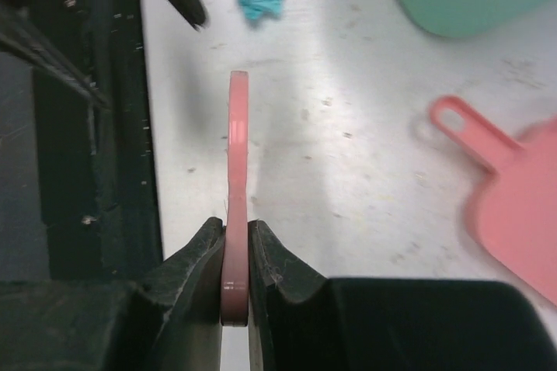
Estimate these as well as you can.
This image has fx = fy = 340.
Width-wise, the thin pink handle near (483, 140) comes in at one inch.
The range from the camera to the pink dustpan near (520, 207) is eleven inches.
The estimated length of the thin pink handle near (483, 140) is three inches.
